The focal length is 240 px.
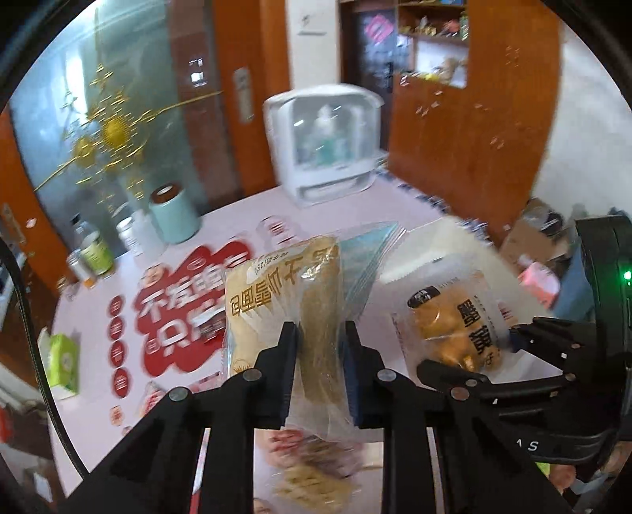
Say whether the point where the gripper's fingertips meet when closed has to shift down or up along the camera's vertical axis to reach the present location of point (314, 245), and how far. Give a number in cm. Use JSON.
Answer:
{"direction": "up", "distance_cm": 4.7}

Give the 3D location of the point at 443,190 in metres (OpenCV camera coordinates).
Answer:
(1.089, -0.649, 1.765)

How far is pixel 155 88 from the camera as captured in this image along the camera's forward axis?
37.2cm

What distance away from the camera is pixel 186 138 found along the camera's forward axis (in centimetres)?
51.4

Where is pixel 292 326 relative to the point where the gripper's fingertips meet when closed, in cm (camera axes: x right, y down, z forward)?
(-1.0, -0.8, -2.4)

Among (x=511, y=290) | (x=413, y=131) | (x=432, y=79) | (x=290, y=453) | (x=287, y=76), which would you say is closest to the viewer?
(x=290, y=453)

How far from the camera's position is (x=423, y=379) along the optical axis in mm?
132

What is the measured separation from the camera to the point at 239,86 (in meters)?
0.473

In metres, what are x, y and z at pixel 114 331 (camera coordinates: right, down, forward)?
(-0.431, 0.138, 0.378)

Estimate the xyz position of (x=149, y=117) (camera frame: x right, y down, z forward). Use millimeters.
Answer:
(-406, -370, 411)

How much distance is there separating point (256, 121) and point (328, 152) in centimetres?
22.1

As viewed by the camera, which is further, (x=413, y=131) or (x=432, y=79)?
(x=413, y=131)

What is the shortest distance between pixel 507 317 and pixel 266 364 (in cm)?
42.8

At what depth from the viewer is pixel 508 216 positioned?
1.313m

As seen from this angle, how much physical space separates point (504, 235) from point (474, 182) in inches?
18.42

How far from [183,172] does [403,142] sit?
6.440 ft

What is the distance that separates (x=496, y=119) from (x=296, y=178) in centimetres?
156.7

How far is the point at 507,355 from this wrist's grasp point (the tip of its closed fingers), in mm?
151

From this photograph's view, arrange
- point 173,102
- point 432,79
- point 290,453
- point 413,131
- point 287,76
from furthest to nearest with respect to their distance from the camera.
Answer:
point 413,131, point 432,79, point 287,76, point 173,102, point 290,453

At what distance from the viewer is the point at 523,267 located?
1.174 m

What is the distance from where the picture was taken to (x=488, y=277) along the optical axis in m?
0.391

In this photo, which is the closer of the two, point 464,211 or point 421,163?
point 464,211

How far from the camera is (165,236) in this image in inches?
20.93

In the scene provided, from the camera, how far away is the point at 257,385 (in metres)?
0.073

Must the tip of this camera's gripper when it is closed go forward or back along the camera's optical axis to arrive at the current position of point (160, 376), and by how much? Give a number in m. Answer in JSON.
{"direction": "forward", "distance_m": 0.194}

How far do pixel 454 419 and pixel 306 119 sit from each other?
22.87 inches

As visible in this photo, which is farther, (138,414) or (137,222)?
(137,222)
